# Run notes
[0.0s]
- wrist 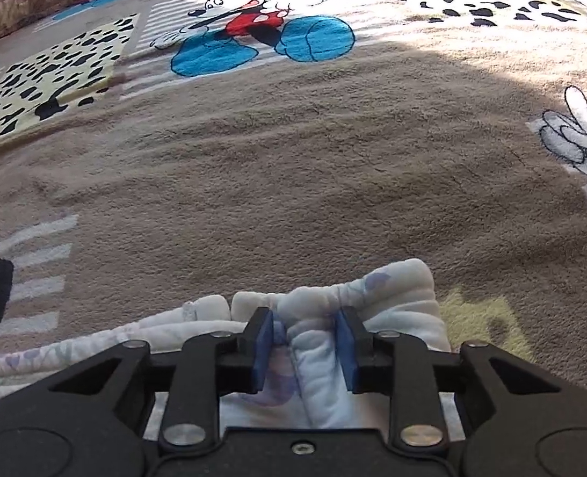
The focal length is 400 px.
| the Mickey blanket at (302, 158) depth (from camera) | 237 mm |
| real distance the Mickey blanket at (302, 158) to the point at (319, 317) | 123 mm |
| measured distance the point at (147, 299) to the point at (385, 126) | 176 mm |
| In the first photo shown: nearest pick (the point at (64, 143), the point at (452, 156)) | the point at (452, 156) |
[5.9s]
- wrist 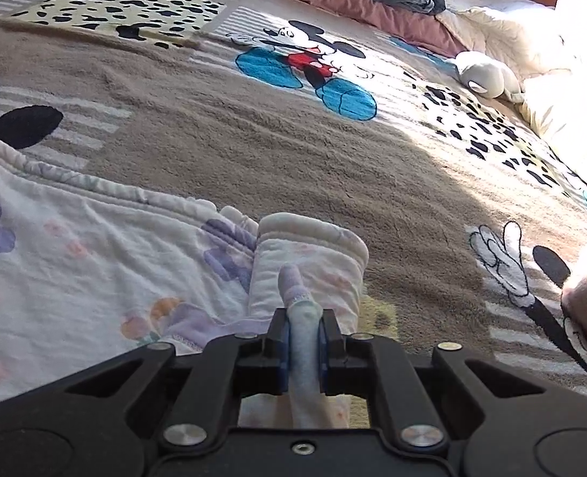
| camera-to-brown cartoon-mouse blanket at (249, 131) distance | 330 mm |
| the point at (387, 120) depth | 464 mm |
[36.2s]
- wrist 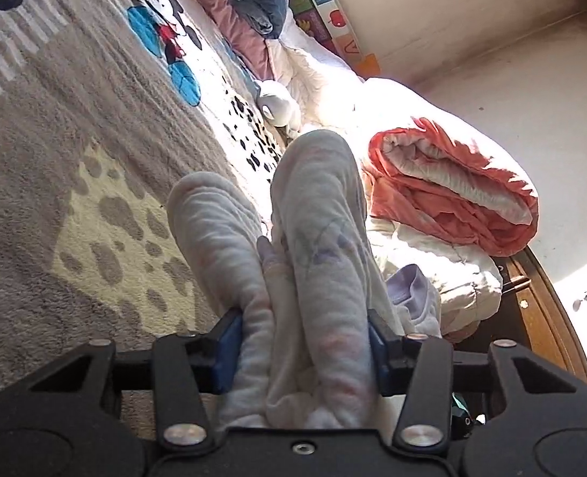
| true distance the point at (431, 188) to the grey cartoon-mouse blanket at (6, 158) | 935 mm |
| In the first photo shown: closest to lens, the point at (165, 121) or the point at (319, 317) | the point at (319, 317) |
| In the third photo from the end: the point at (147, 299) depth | 187 mm |
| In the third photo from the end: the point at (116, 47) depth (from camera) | 439 mm |
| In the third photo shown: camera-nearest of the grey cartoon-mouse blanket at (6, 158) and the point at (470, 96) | the grey cartoon-mouse blanket at (6, 158) |
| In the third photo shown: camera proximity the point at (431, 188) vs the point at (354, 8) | the point at (431, 188) |
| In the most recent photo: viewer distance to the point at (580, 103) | 1415 mm |
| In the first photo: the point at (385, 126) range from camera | 246 mm |
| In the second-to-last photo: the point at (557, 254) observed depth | 375 mm |
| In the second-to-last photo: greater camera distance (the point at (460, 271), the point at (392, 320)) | the point at (460, 271) |
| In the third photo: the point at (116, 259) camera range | 259 mm |
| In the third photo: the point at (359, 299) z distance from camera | 124 mm |
